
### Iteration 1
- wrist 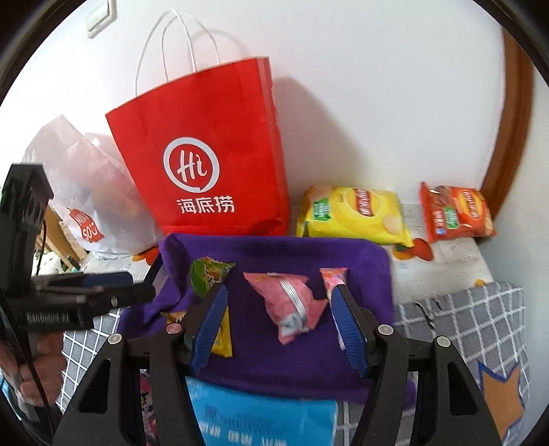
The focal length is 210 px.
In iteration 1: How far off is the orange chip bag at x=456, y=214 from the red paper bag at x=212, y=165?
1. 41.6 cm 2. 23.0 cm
1


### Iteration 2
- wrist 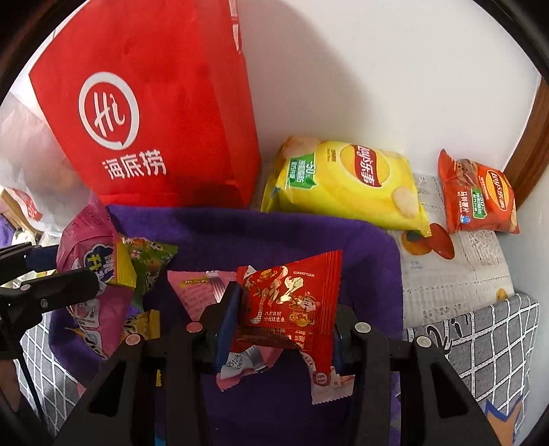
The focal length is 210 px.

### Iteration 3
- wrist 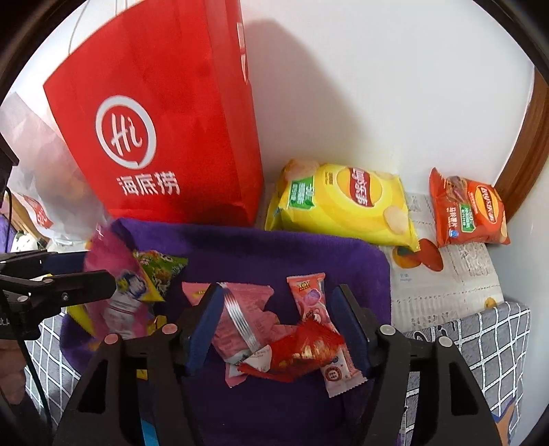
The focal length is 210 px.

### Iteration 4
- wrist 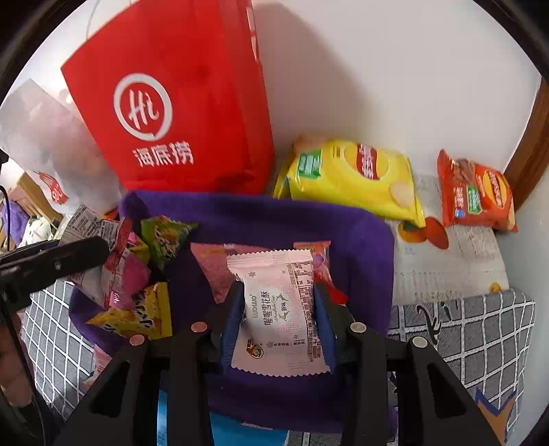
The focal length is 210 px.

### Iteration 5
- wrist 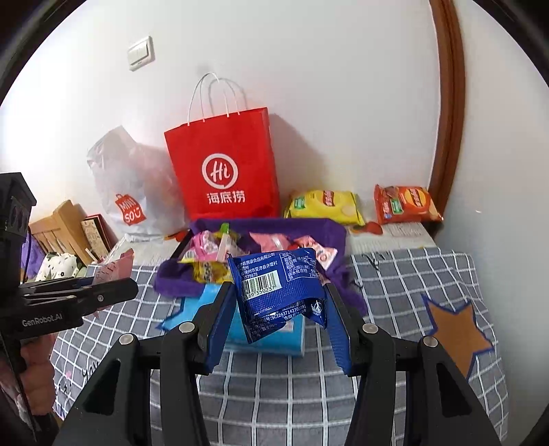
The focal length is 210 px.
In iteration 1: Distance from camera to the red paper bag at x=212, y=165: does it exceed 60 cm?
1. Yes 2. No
2

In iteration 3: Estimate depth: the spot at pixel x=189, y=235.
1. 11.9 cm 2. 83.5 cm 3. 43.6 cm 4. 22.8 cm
4

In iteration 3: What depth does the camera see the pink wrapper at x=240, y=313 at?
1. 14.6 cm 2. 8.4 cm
1

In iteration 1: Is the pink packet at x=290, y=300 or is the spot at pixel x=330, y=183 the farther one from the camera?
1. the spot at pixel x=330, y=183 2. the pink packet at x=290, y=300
1

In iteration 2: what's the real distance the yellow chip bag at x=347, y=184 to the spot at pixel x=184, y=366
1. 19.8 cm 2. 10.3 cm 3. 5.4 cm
1

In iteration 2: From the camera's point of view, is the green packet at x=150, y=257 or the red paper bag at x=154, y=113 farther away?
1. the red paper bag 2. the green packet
2

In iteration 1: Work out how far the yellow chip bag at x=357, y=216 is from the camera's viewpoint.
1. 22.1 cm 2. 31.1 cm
2

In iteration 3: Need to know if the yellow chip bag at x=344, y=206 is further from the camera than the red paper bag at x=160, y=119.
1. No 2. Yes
2

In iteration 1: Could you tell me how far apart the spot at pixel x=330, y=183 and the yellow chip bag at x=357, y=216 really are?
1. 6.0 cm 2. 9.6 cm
2

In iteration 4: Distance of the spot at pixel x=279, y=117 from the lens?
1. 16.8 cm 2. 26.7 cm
2

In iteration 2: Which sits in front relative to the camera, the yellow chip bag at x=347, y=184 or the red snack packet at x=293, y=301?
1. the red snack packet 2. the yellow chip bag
1

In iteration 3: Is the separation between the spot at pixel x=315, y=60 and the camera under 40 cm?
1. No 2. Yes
2

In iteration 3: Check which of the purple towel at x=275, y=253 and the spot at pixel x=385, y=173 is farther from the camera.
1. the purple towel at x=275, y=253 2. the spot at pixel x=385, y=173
2

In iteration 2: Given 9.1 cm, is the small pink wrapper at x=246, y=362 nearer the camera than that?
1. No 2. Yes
1

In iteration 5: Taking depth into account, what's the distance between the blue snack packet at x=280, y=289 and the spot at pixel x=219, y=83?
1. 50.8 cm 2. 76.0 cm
1

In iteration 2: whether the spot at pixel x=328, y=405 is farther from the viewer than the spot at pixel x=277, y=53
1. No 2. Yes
1

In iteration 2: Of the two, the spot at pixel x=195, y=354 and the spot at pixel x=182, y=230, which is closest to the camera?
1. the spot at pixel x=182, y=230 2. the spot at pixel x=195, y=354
2

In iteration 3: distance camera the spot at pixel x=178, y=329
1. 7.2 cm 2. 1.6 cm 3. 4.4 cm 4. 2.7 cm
1

